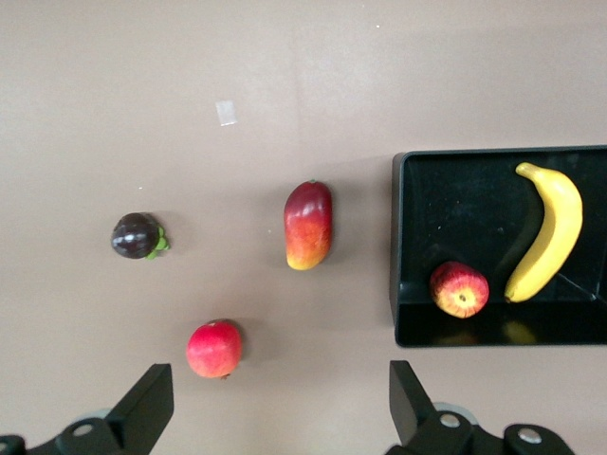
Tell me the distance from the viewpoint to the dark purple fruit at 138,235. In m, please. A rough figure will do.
about 0.48 m
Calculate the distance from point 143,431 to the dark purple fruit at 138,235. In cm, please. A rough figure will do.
about 40 cm
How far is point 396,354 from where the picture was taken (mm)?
about 570 mm
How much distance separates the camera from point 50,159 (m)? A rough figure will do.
about 0.50 m
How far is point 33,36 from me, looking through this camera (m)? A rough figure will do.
about 0.46 m
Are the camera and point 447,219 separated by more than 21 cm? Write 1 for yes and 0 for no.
1
